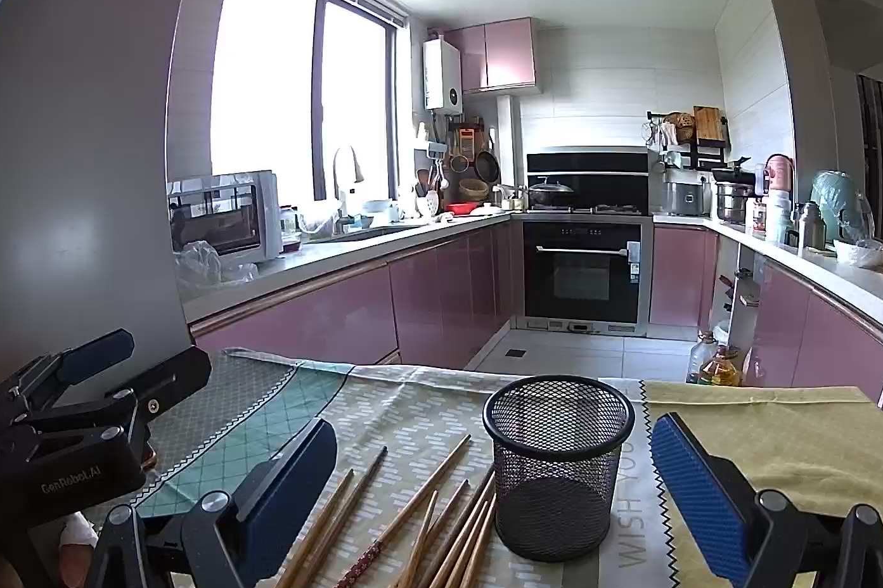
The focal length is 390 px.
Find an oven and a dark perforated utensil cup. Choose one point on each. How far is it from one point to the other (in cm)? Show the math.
Oven: at (586, 276), depth ≈ 238.0 cm
Dark perforated utensil cup: at (558, 430), depth ≈ 24.0 cm
Offset in the image plane ≈ 62.0 cm
Depth offset = 238.0 - 24.0 = 214.0 cm
Total distance = √(offset in the image plane² + depth offset²) = √(62.0² + 214.0²) = 222.8 cm
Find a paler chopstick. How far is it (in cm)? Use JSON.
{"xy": [410, 507], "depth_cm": 25.6}
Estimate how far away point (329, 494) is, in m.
0.27
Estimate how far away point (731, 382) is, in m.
1.36
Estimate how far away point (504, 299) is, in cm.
252.3
